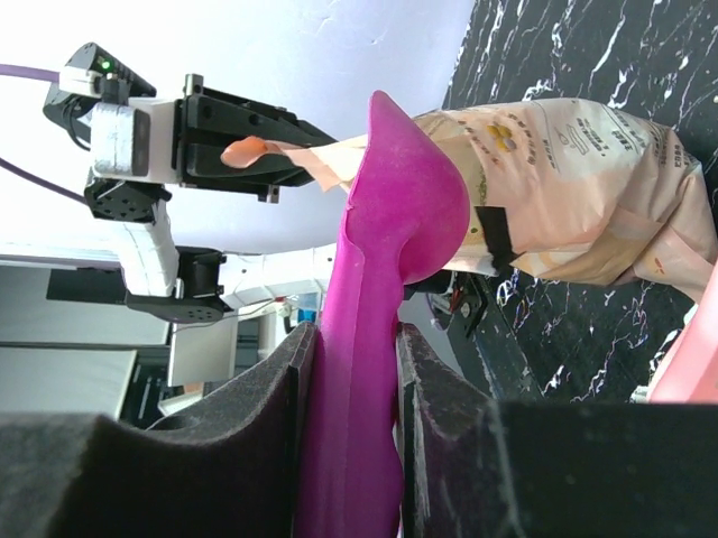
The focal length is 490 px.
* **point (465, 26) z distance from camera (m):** 0.752
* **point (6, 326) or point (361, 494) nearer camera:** point (361, 494)
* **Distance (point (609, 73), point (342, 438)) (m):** 0.435
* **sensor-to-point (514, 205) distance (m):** 0.244
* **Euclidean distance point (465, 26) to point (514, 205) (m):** 0.621
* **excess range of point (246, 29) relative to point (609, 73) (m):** 0.324
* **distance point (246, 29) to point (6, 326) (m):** 3.290
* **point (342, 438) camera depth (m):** 0.110
